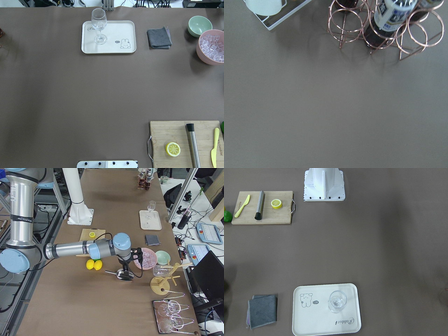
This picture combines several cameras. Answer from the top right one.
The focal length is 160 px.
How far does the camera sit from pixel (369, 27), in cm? approximately 40.1 centimetres
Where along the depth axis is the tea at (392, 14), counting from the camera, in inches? approximately 12.2 inches
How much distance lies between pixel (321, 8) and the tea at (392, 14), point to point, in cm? approximately 22.9 centimetres
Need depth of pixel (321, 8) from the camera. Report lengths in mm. approximately 463 millimetres
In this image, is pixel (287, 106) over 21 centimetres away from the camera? yes
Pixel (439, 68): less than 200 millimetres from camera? no
